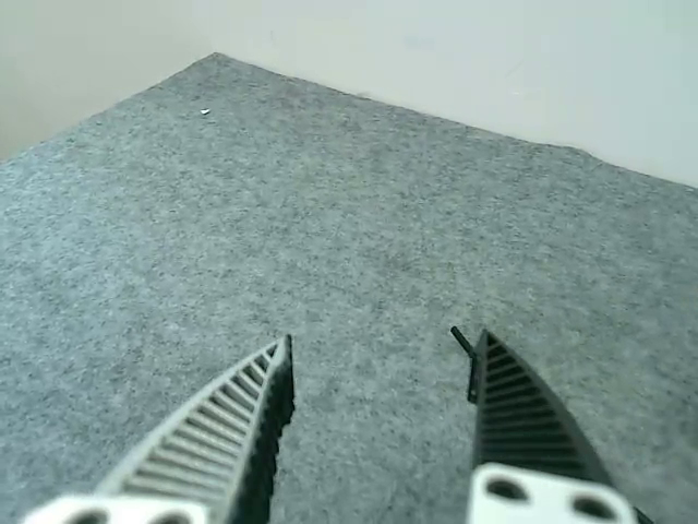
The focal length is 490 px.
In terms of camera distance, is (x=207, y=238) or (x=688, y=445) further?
(x=207, y=238)

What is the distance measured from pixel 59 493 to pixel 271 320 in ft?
0.394

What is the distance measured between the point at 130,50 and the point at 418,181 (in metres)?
0.434

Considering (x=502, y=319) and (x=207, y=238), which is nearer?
(x=502, y=319)

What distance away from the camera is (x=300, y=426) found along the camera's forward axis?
225 mm

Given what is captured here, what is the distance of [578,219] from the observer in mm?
343

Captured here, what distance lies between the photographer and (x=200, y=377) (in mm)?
242

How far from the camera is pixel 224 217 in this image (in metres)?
0.332

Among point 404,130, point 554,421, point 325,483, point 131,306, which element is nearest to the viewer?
point 554,421

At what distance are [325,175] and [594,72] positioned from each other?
8.44 inches

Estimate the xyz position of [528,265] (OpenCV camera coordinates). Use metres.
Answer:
(0.113, 0.001, 0.307)

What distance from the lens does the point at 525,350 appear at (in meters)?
0.260

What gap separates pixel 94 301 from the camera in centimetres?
27.6

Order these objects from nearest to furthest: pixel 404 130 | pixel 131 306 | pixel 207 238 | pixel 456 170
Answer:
pixel 131 306
pixel 207 238
pixel 456 170
pixel 404 130

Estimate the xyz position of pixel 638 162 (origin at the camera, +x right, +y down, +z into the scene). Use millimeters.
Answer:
(229, -80, 387)

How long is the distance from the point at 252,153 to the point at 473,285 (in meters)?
0.206

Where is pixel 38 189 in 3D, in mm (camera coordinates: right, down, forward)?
(-218, -53, 349)

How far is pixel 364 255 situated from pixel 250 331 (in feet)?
0.289

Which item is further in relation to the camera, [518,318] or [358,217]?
[358,217]

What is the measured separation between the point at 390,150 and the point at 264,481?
33.9 cm

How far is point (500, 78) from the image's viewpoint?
15.87 inches

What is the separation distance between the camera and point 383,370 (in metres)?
0.248

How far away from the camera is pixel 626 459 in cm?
21.9
